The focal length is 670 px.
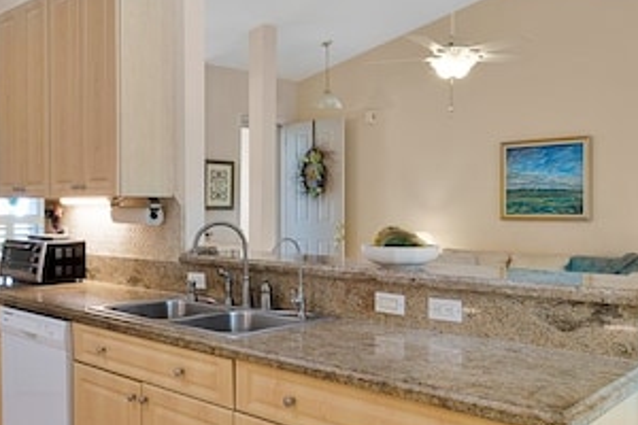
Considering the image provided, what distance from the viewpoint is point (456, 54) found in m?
5.11

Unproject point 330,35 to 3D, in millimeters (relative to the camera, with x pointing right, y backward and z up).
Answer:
(86, -7263, 1882)

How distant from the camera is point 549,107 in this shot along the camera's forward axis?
6.79 m

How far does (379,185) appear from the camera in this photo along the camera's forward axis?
7.81m

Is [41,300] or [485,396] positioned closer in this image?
[485,396]

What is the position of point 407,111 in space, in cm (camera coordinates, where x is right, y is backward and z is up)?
(92, -760, 110)

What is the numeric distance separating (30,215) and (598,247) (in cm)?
495

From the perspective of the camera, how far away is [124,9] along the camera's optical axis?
9.92ft

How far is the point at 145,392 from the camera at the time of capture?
2.23 metres

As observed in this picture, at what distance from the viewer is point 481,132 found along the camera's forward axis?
23.5ft

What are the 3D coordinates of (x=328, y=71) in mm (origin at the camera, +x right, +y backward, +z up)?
(72, -8175, 1689)

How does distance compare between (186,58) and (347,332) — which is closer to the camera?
(347,332)

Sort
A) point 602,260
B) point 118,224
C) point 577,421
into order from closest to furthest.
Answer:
point 577,421, point 118,224, point 602,260

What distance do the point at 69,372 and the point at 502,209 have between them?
17.3ft

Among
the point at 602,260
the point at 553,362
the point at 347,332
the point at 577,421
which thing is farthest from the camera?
the point at 602,260

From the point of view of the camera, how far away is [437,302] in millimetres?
2249

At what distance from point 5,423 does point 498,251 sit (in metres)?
5.26

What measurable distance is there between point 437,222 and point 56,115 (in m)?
4.90

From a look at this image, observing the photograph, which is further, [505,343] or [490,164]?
[490,164]

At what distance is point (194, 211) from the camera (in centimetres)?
330

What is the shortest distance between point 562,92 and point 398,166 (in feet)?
5.85

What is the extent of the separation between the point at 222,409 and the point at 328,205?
20.0 feet

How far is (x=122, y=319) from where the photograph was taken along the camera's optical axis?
7.73 ft
